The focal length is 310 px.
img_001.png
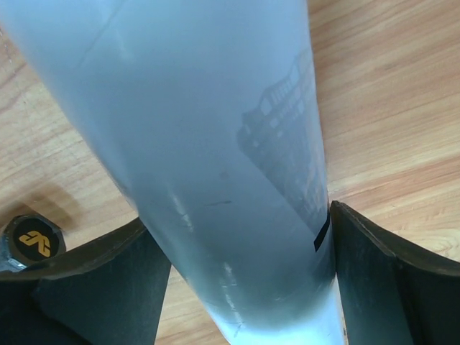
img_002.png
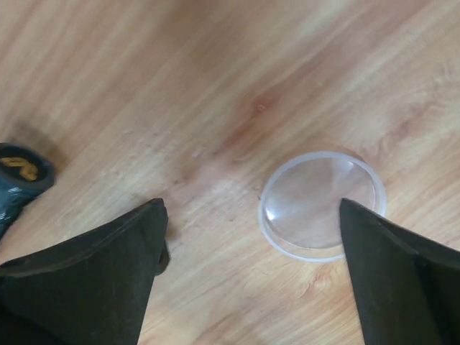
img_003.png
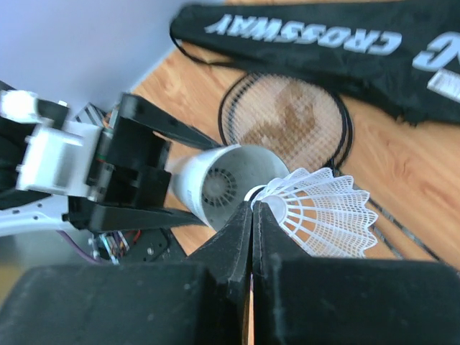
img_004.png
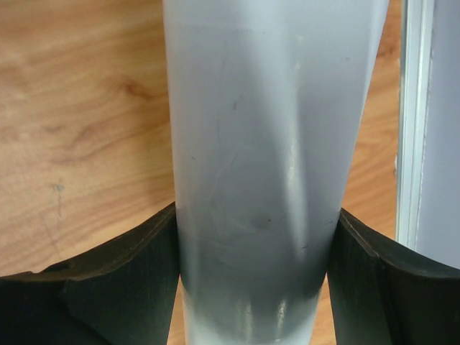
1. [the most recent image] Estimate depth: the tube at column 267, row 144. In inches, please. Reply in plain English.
The camera is separated from the tube at column 267, row 144 by 3.4 inches.
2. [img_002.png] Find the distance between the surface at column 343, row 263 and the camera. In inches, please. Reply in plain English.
The surface at column 343, row 263 has a depth from the camera of 7.1 inches.
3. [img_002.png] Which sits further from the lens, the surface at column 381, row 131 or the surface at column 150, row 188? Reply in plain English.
Comparing the surface at column 381, row 131 and the surface at column 150, row 188, the more distant object is the surface at column 150, row 188.
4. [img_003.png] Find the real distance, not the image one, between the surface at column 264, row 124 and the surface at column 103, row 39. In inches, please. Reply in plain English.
Measured point to point, the surface at column 264, row 124 and the surface at column 103, row 39 are 15.2 inches apart.
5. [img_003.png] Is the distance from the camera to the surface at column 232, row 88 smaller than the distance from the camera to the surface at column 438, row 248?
No
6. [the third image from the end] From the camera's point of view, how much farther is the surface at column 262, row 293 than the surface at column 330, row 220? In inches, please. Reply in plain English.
The additional distance from the camera to the surface at column 262, row 293, beyond the surface at column 330, row 220, is 1.0 inches.
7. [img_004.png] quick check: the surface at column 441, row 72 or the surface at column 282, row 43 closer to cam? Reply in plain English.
Looking at the surface at column 441, row 72 and the surface at column 282, row 43, what sits nearer the lens is the surface at column 282, row 43.
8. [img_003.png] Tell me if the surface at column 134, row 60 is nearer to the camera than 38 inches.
Yes
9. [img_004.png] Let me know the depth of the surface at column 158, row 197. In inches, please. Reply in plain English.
Measured from the camera, the surface at column 158, row 197 is 6.5 inches away.
